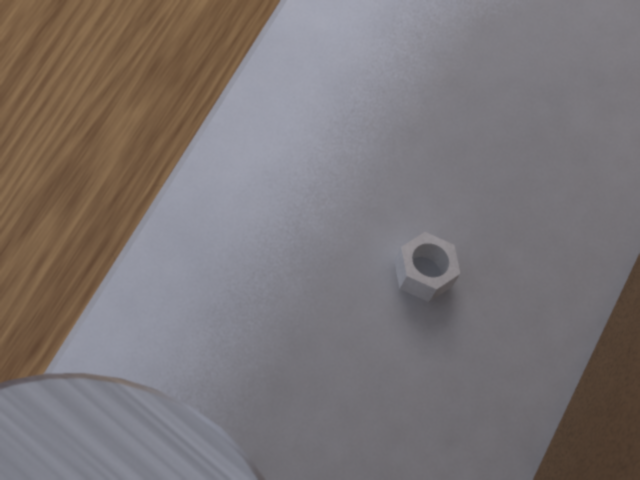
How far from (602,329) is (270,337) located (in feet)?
0.325

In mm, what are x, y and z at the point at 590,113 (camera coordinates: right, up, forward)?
(84, 39, 561)

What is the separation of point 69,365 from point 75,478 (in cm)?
16.4

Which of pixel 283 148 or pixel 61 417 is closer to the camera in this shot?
pixel 61 417

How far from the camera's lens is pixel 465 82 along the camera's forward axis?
556 mm

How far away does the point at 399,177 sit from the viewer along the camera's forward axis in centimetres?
53.4

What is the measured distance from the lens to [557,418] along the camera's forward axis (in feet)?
1.664

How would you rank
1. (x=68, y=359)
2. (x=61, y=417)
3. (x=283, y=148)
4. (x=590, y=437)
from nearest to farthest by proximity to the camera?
(x=61, y=417), (x=590, y=437), (x=68, y=359), (x=283, y=148)

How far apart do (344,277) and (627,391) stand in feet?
0.393

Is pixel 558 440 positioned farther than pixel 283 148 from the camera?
No

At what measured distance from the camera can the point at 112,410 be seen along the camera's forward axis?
328 mm

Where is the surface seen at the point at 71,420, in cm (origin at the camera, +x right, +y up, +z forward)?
(-4.5, -3.3, 32.6)

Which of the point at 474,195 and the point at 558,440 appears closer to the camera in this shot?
the point at 558,440

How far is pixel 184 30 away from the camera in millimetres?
1282

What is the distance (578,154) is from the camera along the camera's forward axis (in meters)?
0.552

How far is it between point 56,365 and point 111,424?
159mm

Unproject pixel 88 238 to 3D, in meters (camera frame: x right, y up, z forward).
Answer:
(-0.153, 0.001, 1.187)

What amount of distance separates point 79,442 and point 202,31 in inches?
38.58

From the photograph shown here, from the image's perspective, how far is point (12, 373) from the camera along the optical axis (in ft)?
3.707

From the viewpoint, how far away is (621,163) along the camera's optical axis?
21.82 inches

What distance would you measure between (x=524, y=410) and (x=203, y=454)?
0.639ft

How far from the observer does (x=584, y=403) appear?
1.561 ft

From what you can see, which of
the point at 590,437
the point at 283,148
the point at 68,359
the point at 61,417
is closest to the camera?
the point at 61,417
